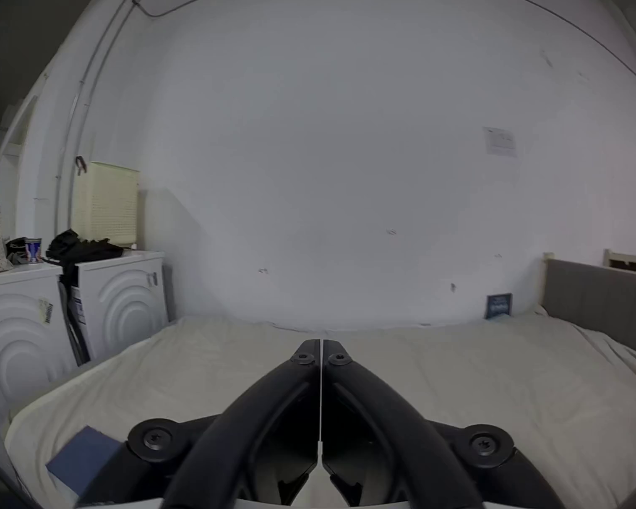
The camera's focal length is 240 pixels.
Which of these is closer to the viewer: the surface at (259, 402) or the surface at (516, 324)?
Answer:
the surface at (259, 402)
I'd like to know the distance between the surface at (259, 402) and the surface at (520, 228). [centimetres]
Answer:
148.0 cm
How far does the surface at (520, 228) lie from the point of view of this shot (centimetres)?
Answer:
100.3 cm
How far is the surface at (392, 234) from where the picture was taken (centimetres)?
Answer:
110.6 cm
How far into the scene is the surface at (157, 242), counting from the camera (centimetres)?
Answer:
130.3 cm
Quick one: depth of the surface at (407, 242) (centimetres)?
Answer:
110.0 cm
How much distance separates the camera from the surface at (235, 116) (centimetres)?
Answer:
114.8 cm
